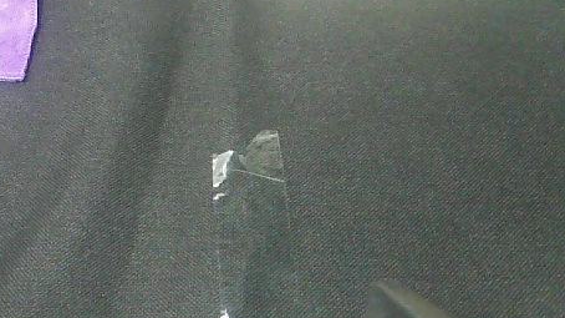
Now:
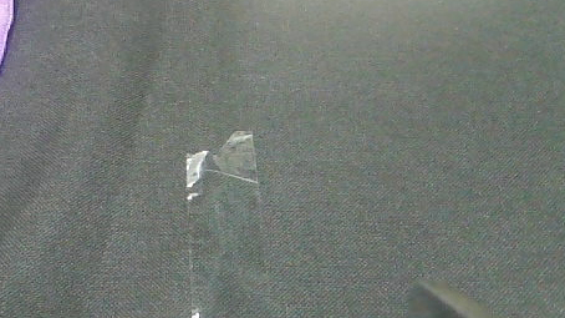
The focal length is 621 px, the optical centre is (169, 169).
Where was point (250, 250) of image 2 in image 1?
[278, 249]
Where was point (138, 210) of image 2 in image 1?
[165, 211]
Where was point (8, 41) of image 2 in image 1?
[33, 46]
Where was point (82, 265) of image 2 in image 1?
[110, 266]
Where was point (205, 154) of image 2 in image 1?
[231, 153]
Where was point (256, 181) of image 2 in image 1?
[283, 180]
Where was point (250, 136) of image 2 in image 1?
[276, 135]
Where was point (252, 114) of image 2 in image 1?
[277, 112]
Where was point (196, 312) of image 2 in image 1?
[224, 312]
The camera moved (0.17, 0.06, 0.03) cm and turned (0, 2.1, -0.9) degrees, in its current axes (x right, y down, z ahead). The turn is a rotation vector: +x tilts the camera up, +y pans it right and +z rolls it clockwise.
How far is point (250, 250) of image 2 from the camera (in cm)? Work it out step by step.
Same point in image 1: (278, 249)
Lens distortion: small
With the camera's turn undone = (278, 249) rotated by (0, -2.1, 0.9) degrees = (253, 250)
Shift in x = 253 - 250 = 3 px, too small to triangulate
Depth by eye ≈ 34.1 cm
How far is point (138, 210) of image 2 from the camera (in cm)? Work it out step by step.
Same point in image 1: (165, 211)
Lens distortion: small
With the camera's turn undone = (165, 211) rotated by (0, -2.1, 0.9) degrees = (142, 211)
Shift in x = 142 - 138 = 4 px, too small to triangulate
Depth by eye ≈ 35.4 cm
